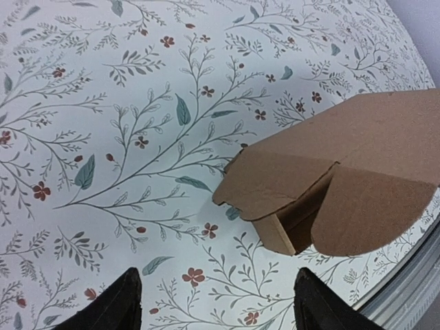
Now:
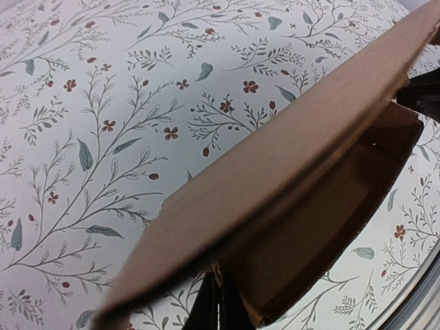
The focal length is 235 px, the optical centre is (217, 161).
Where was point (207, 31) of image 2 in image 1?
[289, 39]
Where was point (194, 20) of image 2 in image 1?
[279, 26]
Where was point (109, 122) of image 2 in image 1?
[209, 88]
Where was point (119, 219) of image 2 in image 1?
[211, 175]
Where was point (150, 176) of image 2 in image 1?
[241, 144]
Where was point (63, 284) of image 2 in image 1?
[138, 229]
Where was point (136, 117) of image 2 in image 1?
[233, 93]
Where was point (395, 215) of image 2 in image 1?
hidden
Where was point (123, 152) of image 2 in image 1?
[220, 119]
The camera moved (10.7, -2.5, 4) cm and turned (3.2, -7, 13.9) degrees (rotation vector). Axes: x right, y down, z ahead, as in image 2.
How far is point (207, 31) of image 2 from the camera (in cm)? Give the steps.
Same point in image 1: (289, 39)
Lens distortion: too large to triangulate
Depth by eye ≈ 25.2 cm
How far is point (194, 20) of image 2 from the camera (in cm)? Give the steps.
Same point in image 1: (279, 26)
Lens distortion: too large to triangulate
Depth by eye ≈ 25.7 cm
